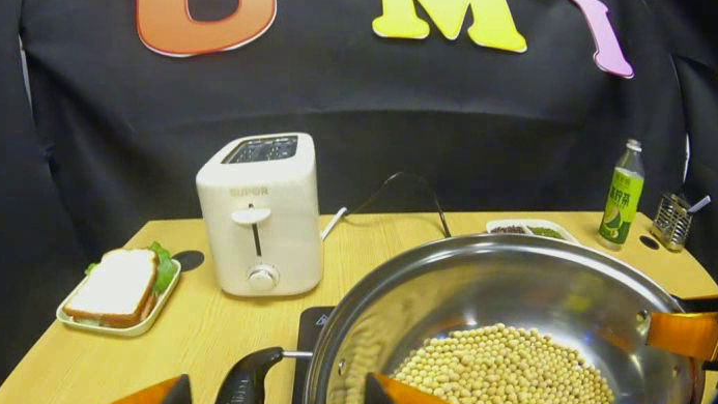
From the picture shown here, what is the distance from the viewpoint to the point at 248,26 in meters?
0.50

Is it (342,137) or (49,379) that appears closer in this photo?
(49,379)

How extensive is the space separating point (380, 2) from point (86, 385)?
29.74 inches

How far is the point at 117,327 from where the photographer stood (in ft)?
0.82

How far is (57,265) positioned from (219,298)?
0.48m

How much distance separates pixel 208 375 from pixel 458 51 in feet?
2.25

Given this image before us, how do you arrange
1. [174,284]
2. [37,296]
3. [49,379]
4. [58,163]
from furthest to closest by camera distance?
[58,163] → [37,296] → [174,284] → [49,379]

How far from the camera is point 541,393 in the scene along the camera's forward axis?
0.17 metres

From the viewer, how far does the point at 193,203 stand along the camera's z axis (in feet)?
1.95

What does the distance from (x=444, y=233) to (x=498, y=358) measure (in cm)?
31.3

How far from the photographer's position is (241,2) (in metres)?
0.48

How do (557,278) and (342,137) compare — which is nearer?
(557,278)

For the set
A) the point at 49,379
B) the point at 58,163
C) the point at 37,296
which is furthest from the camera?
the point at 58,163

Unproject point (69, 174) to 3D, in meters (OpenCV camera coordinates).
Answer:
(-0.596, -0.092, 0.503)

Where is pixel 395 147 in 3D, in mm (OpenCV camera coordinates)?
(70, -114, 608)

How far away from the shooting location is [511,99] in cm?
60.4

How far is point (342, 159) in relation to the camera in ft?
1.98

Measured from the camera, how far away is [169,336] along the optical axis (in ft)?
0.86

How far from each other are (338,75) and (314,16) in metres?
0.14

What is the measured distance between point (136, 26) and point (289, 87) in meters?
0.34

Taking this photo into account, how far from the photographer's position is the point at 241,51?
51.1cm

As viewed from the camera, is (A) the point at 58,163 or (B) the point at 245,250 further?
(A) the point at 58,163

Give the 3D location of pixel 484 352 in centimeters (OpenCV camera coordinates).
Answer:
(10.0, 12.1, 21.2)
